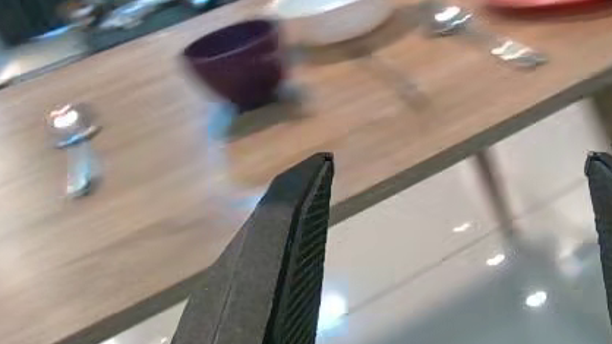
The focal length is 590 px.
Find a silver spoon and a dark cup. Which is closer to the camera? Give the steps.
Silver spoon: pixel (445, 21), depth ≈ 57.3 cm
Dark cup: pixel (237, 59), depth ≈ 50.8 cm
Compare the depths: 50.8 < 57.3
Answer: dark cup
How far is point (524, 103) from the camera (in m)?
0.405
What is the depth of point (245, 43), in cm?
56.1
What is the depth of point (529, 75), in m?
0.430
